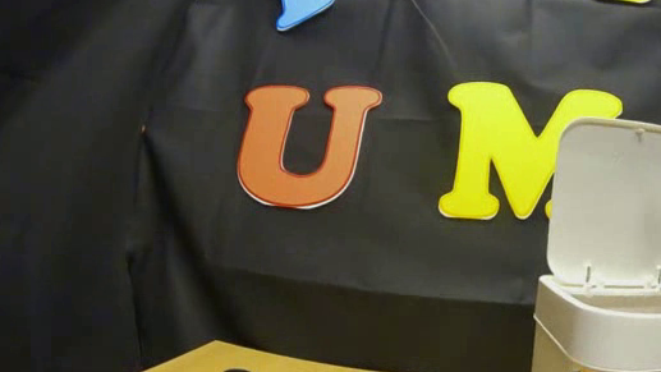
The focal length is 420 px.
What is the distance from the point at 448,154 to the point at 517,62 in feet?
0.873

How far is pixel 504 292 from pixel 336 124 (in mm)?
481

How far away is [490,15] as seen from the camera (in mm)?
763

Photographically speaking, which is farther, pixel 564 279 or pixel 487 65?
pixel 487 65

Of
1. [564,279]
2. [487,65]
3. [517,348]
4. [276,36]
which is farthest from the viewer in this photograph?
[276,36]

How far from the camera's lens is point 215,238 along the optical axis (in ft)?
2.687

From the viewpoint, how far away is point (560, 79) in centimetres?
69.0

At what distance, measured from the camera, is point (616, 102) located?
633mm

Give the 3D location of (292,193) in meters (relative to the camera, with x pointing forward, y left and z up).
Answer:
(0.801, 0.076, -0.016)

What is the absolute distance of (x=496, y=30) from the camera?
29.71 inches

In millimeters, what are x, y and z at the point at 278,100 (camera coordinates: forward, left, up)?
(854, 120, 202)

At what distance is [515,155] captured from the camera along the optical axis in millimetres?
687

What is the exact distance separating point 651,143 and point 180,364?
79.1 centimetres

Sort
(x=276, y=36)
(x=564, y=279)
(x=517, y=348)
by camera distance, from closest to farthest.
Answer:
(x=564, y=279)
(x=517, y=348)
(x=276, y=36)

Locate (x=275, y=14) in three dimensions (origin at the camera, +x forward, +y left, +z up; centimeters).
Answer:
(92.6, 16.7, 46.6)

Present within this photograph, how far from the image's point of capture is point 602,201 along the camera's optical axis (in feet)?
1.127

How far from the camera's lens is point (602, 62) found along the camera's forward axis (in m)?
0.669

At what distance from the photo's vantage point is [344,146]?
79.7 centimetres

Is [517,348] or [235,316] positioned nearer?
[517,348]

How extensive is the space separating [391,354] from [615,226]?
48.0 centimetres

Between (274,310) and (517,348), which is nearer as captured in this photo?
(517,348)

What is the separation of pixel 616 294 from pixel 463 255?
35.5 centimetres

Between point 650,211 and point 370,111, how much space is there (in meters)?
0.570
